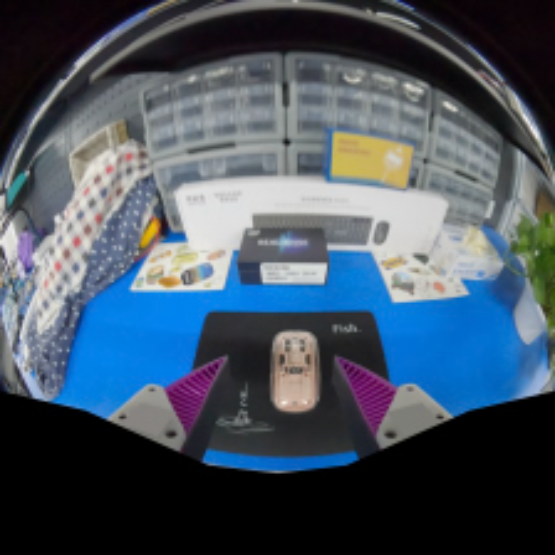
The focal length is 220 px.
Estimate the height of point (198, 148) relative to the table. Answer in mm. 207 millimetres
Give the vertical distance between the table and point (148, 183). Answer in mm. 153 millimetres
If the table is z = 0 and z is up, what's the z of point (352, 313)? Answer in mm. 0 millimetres
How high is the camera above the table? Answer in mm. 272 millimetres
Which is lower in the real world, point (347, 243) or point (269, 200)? Point (347, 243)
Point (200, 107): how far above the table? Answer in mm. 296 millimetres
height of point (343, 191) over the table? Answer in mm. 130 millimetres
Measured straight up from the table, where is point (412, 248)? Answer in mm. 16 millimetres
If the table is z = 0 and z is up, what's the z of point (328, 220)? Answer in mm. 73 millimetres
